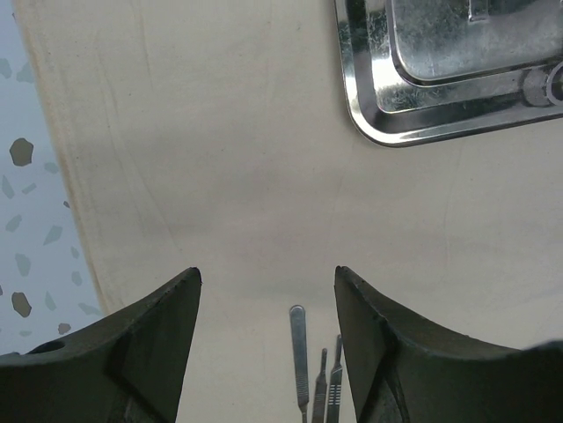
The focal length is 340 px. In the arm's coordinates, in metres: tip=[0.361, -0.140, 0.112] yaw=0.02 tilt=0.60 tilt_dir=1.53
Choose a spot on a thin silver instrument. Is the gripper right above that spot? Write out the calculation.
Thin silver instrument: pixel (297, 312)
Going straight down, the gripper lands at: (267, 215)
Error right in the image ~ 0.021 m
Error up in the image ~ -0.077 m
Image right, in the arm's axes = (cos(yaw), sin(yaw)) = (cos(0.02), sin(0.02)) = (1.000, 0.020)
Image up, in the arm's axes = (-sin(yaw), cos(yaw)) = (-0.020, 1.000)
Move = error right * image right + error up * image up = 0.021 * (1.000, 0.020) + (-0.077) * (-0.020, 1.000) = (0.023, -0.077) m
Goal = tip + move = (0.361, -0.140) + (0.023, -0.077) = (0.384, -0.217) m
Length of the move = sqrt(0.023**2 + (-0.077)**2) = 0.080 m
Lined up (within 0.02 m)? 0.080 >= 0.02, so no
